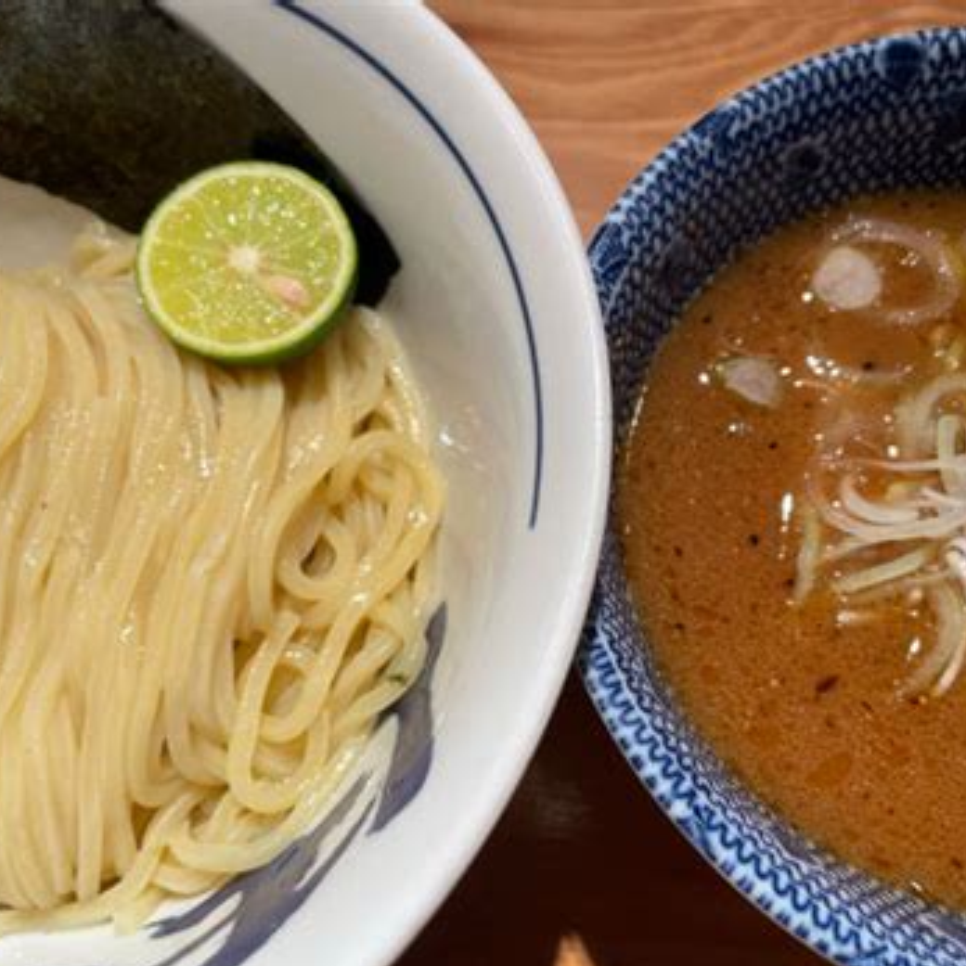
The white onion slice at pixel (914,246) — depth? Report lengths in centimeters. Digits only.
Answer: 37.7
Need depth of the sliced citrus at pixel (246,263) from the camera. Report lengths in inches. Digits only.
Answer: 13.5
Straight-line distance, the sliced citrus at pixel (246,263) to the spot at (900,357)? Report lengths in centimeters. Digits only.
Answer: 11.8
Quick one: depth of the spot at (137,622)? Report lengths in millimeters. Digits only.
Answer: 332
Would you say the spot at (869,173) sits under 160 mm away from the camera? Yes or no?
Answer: No.
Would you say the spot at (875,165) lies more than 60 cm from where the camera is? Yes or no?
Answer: No.
